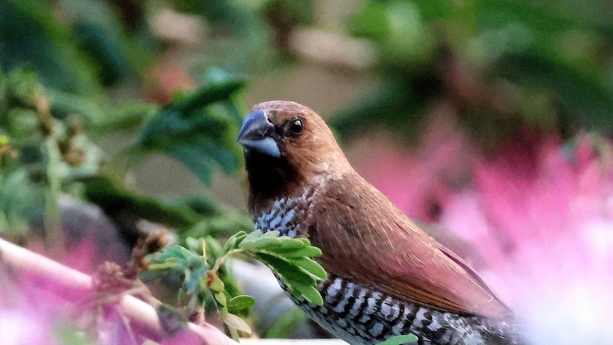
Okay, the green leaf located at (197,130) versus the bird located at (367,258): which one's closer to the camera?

Closer: the bird

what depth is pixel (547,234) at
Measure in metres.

Approximately 0.394 m.

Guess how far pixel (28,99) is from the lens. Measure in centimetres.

About 41.8 cm from the camera.

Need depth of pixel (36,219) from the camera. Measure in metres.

Around 0.410 m.

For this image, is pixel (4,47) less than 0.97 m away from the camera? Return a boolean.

True

